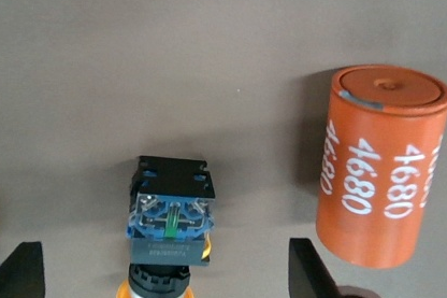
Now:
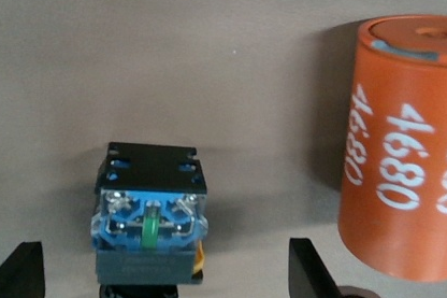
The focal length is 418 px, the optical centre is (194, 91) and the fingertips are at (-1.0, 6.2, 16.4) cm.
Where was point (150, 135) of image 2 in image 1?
[171, 148]
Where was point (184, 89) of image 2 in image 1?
[198, 117]
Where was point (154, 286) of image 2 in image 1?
[172, 266]
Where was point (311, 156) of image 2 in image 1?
[295, 168]
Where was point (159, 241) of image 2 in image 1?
[178, 232]
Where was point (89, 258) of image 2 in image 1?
[122, 242]
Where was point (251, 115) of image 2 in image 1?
[250, 136]
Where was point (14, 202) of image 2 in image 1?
[65, 198]
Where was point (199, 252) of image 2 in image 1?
[207, 241]
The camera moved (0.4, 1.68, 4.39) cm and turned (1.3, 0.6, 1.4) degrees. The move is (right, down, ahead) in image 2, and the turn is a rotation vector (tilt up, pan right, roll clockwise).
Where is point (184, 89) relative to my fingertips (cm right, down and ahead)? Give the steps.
In image 1: (198, 117)
Lens distortion: small
Corrected for the turn = (198, 117) rotated by (-1.3, -0.6, -1.4) degrees = (194, 126)
Shift in y = 126 - 89 = 37 px
Pixels from centre = 126 - 91 = 35 px
Depth = (focal length * move down - pixels from centre * move ahead) / shift = (418 * 1.68 - 35 * 4.39) / 37 = (702.24 - 153.65) / 37 = 548.59 / 37 = 14.8 cm
Right of the camera = (x - centre x) * depth / focal length = (184 - 194) * 14.8 / 418 = -0.4 cm
Down from the camera = (y - centre y) * depth / focal length = (89 - 91) * 14.8 / 418 = -0.1 cm
From the fingertips = (right, down, depth) - fingertips = (-0.4, -0.1, 14.8) - (-1.0, 6.2, 16.4) = (0.6, -6.3, -1.6) cm
Between the fingers? no
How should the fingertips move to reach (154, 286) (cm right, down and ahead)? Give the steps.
In image 1: (172, 266)
Lens distortion: small
Corrected for the turn = (172, 266) rotated by (-1.3, -0.6, -1.4) degrees = (172, 278)
Shift in x = 172 - 154 = 18 px
Pixels from centre = 172 - 194 = -22 px
Depth = (focal length * move right - pixels from centre * move ahead) / shift = (418 * 0.4 - (-22) * 4.39) / 18 = (167.2 - (-96.58)) / 18 = 263.78 / 18 = 14.7 cm
Right of the camera = (x - centre x) * depth / focal length = (154 - 194) * 14.7 / 418 = -1.4 cm
Down from the camera = (y - centre y) * depth / focal length = (286 - 91) * 14.7 / 418 = 6.9 cm
From the fingertips = (right, down, depth) - fingertips = (-1.4, 6.9, 14.7) - (-1.0, 6.2, 16.4) = (-0.4, 0.7, -1.7) cm
Between the fingers? yes
